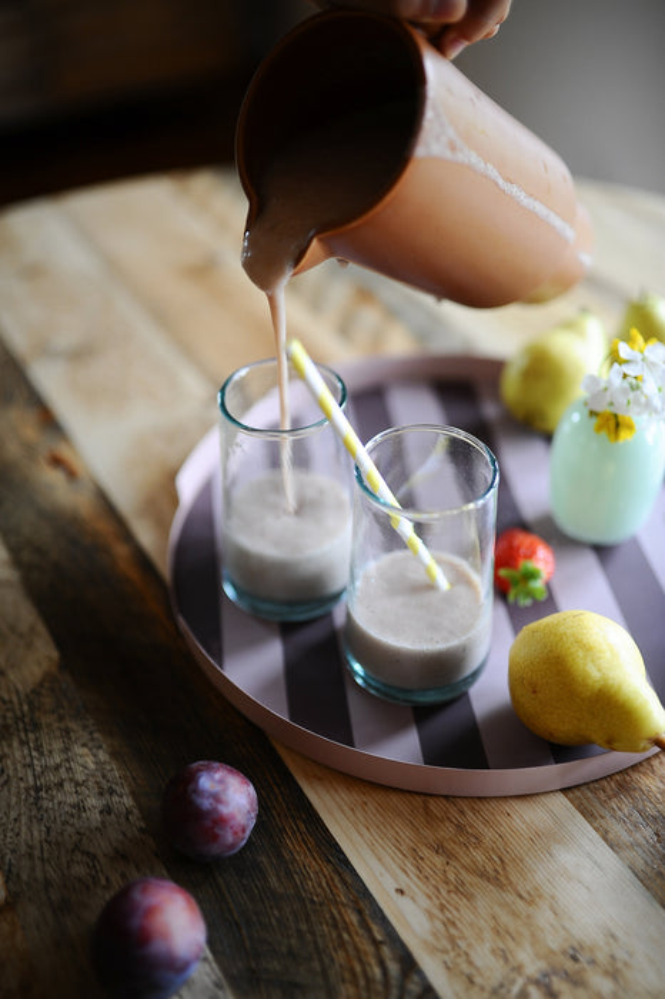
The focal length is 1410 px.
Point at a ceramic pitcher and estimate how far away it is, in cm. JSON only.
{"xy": [434, 170], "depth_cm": 67.8}
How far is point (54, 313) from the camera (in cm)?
110.2
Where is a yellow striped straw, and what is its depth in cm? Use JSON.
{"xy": [361, 460], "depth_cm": 75.2}
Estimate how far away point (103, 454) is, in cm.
96.1
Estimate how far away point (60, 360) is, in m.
1.053
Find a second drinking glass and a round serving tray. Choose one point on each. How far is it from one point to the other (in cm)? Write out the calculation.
Second drinking glass: at (281, 497), depth ~ 84.4 cm
Round serving tray: at (310, 651), depth ~ 80.7 cm
Offset in the image plane ~ 9.0 cm
Depth offset = 84.4 - 80.7 = 3.7 cm
Straight-line distance = sqrt(offset in the image plane**2 + depth offset**2) = sqrt(9.0**2 + 3.7**2) = 9.7 cm
